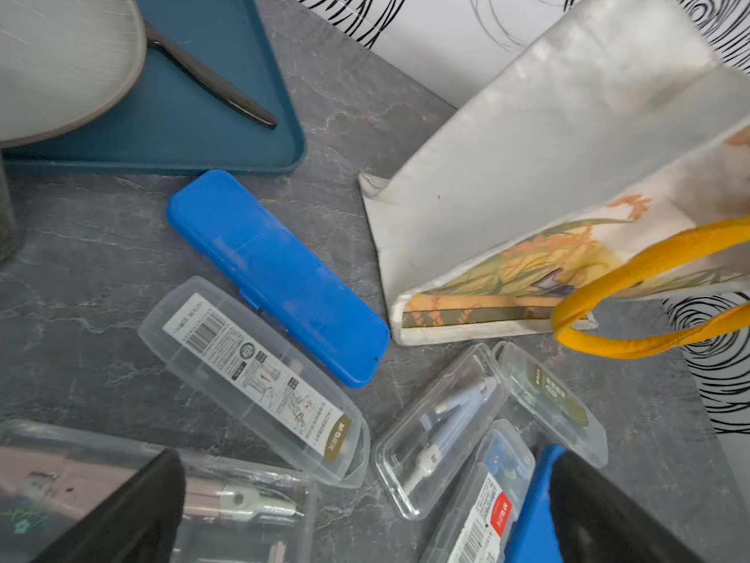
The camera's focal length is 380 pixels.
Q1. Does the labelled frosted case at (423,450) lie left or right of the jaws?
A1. right

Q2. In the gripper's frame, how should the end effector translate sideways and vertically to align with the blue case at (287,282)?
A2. 5.1cm to the left, 3.8cm down

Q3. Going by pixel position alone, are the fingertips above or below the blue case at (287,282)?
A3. below

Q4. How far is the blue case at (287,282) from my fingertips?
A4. 15.6cm

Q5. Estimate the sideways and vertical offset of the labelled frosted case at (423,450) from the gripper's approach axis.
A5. 3.6cm to the right, 13.6cm down

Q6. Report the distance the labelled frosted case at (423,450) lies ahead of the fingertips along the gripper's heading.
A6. 10.4cm

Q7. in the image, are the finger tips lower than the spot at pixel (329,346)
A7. yes

